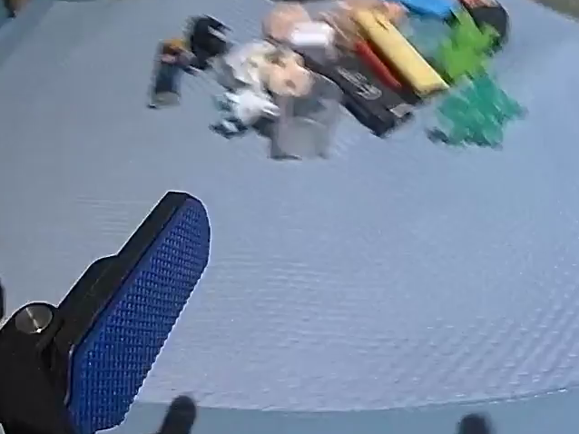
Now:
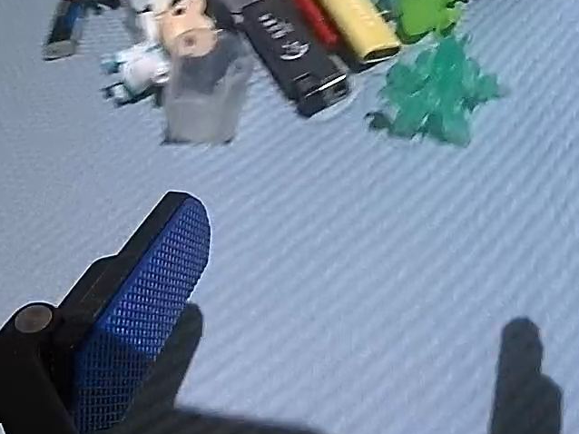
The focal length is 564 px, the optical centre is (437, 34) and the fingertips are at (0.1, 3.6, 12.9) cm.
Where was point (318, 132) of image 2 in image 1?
[390, 144]
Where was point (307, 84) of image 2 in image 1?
[381, 112]
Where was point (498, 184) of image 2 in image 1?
[526, 171]
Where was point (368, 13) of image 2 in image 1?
[421, 63]
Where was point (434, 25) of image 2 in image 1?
[468, 69]
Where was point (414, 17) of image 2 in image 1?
[454, 65]
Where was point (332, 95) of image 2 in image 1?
[400, 119]
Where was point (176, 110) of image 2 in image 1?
[284, 134]
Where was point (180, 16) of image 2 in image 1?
[282, 68]
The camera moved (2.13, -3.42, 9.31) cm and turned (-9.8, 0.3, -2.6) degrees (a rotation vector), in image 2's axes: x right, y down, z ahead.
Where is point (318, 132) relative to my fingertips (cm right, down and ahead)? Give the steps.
Match in image 1: (390, 144)
Lens distortion: small
Corrected for the turn = (390, 144) rotated by (9.8, -0.3, 2.6) degrees = (385, 44)
Parallax in y = 44 - 132 = -88 px
Pixels from centre = 44 - 34 = 10 px
Depth = (focal length · move down - pixels from centre · move ahead) / parallax = (564 · (-3.42) - 10 · 9.31) / (-88) = (-1928.88 - 93.1) / (-88) = -2021.98 / (-88) = 23.0 cm
Right of the camera ≈ -5.0 cm
Down from the camera ≈ 4.1 cm
From the fingertips = (right, down, depth) - fingertips = (-5.0, 4.1, 23.0) - (0.1, 3.6, 12.9) = (-5.1, 0.5, 10.1) cm
Would the fingertips close on that exact spot? no
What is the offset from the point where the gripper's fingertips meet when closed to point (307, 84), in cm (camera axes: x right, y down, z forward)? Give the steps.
Match in image 1: (381, 112)
Lens distortion: small
Corrected for the turn = (381, 112) rotated by (9.8, -0.3, 2.6) degrees = (377, 12)
Parallax in y = 12 - 84 = -72 px
Pixels from centre = 12 - 34 = -22 px
Depth = (focal length · move down - pixels from centre · move ahead) / parallax = (564 · (-3.42) - (-22) · 9.31) / (-72) = (-1928.88 - (-204.82)) / (-72) = -1724.06 / (-72) = 23.9 cm
Right of the camera = (x - centre x) · depth / focal length = (307 - 437) · 23.9 / 564 = -5.5 cm
Down from the camera = (y - centre y) · depth / focal length = (84 - 34) · 23.9 / 564 = 2.1 cm
From the fingertips = (right, down, depth) - fingertips = (-5.5, 2.1, 23.9) - (0.1, 3.6, 12.9) = (-5.6, -1.5, 11.0) cm
Would the fingertips close on that exact spot? no
